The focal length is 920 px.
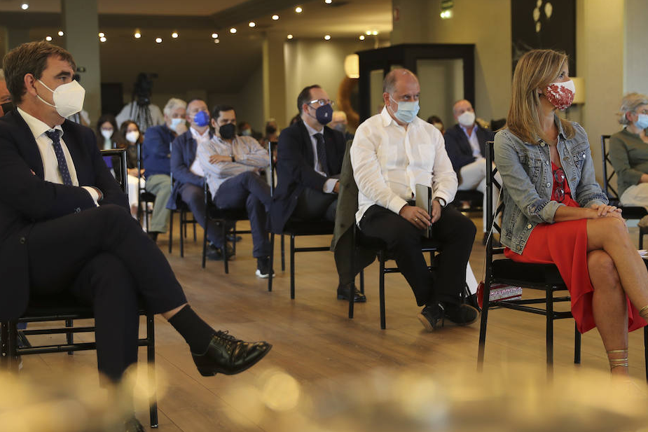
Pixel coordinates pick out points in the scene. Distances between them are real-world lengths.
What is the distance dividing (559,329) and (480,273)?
5.24 feet

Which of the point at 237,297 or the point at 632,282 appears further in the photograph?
the point at 237,297

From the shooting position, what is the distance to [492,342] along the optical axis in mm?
3996

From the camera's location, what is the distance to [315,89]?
542 centimetres

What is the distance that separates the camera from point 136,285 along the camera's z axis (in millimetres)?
2693

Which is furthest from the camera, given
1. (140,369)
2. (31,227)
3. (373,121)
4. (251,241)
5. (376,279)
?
(251,241)

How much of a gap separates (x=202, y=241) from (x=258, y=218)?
228 cm

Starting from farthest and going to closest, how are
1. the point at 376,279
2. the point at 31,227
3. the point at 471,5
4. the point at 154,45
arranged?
1. the point at 154,45
2. the point at 471,5
3. the point at 376,279
4. the point at 31,227

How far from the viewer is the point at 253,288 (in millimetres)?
5643

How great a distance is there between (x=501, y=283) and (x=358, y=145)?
141 centimetres

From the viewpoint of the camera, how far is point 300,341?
4.08 meters

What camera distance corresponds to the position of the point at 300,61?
20.2 meters

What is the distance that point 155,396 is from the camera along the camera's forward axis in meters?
2.97

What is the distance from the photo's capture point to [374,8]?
1553 cm

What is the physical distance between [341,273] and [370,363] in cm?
126

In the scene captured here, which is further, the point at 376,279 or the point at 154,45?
the point at 154,45

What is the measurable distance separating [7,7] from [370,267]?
40.5 ft

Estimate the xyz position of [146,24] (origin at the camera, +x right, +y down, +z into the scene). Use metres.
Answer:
(-3.50, -3.78, 18.25)

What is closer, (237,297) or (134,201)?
(237,297)

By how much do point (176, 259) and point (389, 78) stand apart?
3.05 m

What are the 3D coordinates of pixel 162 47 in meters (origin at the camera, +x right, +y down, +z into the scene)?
(-3.77, -3.92, 21.55)

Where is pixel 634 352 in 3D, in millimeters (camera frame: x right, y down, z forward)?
(1252, 551, 3708)

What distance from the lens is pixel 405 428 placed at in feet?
1.66
